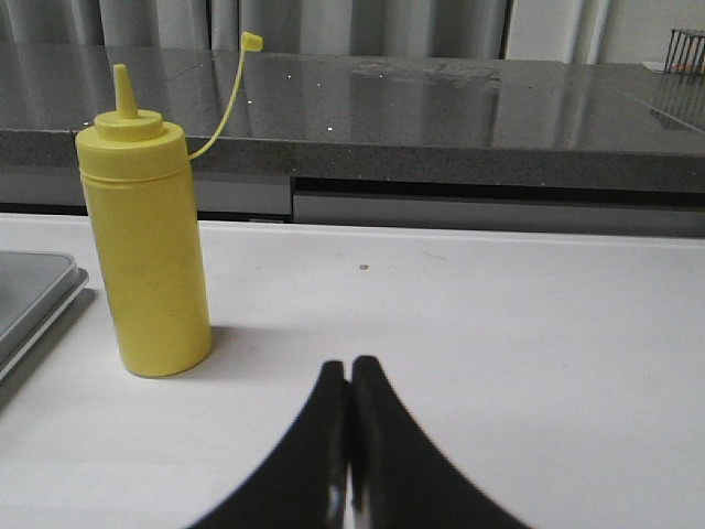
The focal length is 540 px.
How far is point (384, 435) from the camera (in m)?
0.08
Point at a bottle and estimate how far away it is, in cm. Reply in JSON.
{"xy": [133, 159], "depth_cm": 30.1}
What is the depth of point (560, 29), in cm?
105.9
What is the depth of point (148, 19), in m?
1.12
